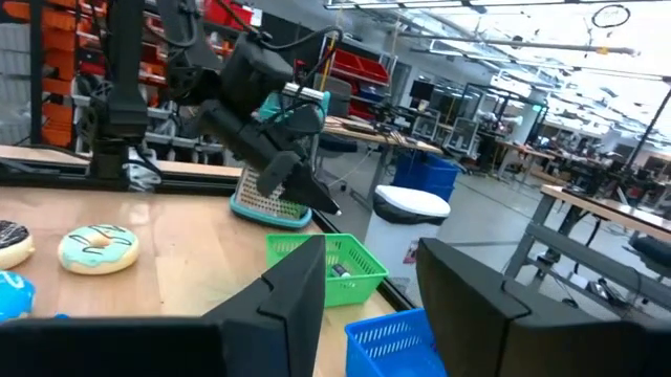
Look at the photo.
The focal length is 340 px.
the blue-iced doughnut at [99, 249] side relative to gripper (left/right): left
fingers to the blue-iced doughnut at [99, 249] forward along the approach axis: 9.7in
